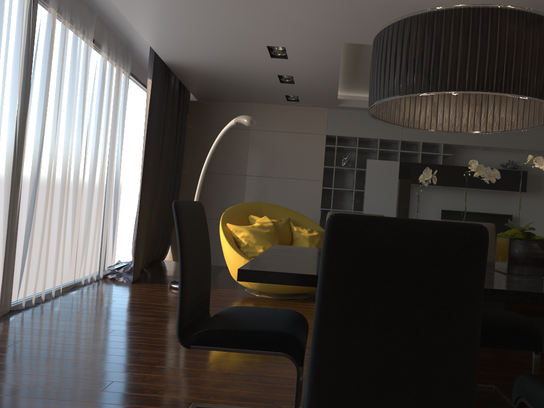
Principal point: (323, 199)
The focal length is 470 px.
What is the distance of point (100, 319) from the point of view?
11.8ft

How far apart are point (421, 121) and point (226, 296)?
3280 mm

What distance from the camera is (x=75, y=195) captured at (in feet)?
14.3

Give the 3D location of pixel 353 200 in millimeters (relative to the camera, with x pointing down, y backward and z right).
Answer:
(18, -7041, 446)

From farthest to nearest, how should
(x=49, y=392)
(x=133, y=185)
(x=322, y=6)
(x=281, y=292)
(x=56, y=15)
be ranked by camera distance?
(x=133, y=185)
(x=281, y=292)
(x=56, y=15)
(x=322, y=6)
(x=49, y=392)

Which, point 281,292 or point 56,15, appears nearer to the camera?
point 56,15

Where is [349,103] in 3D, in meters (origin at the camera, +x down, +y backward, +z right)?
(-1.41, -6.84, 0.39)

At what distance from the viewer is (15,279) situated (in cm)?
353

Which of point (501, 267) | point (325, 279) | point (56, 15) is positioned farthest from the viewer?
point (56, 15)

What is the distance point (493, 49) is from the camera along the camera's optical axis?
1608 millimetres

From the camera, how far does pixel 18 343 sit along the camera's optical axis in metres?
2.89

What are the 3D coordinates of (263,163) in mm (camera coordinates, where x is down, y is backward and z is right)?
(-543, -7047, -899)

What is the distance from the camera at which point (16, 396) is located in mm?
2167

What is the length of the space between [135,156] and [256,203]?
1.96 m

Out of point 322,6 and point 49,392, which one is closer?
point 49,392

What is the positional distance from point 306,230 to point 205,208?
227cm

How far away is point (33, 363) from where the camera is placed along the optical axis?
8.49 ft

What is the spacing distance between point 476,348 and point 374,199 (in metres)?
5.95

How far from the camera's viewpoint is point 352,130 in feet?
23.1

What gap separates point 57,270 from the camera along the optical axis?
422cm

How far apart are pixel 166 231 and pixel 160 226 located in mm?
391

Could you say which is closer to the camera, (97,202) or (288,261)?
(288,261)

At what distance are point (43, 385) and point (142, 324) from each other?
123cm
